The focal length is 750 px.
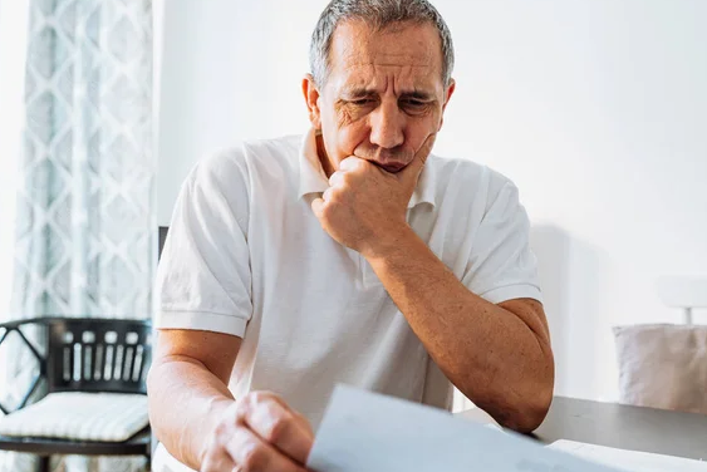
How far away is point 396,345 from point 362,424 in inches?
27.6

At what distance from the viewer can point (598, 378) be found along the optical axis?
210cm

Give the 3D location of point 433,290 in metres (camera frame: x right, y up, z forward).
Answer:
(0.10, -0.07, 0.98)

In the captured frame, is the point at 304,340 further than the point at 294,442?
Yes

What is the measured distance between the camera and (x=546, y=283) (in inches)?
86.3

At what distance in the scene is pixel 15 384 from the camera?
2508 mm

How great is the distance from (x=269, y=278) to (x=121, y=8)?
2023 mm

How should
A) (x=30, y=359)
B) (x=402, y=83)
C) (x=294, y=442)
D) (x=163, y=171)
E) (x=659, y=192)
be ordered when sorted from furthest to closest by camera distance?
(x=163, y=171) → (x=30, y=359) → (x=659, y=192) → (x=402, y=83) → (x=294, y=442)

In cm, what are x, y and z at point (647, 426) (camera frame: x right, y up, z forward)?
(40, -26, 102)

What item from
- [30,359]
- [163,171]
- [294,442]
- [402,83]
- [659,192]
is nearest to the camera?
[294,442]

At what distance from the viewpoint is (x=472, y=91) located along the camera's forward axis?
2.32 metres

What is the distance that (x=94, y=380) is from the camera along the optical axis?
2.48m

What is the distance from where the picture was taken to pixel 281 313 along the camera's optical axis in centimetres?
111

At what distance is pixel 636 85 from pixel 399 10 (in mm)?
1251

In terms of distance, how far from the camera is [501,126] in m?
2.27

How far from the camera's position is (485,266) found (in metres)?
1.16

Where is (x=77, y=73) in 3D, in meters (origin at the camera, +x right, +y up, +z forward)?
(-0.98, 0.58, 2.65)

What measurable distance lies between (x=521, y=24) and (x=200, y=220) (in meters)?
1.50

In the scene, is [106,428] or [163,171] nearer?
[106,428]

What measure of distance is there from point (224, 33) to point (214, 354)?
7.28ft

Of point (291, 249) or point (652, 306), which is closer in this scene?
point (291, 249)

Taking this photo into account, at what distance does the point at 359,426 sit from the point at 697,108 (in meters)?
1.84

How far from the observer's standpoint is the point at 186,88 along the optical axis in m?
3.02
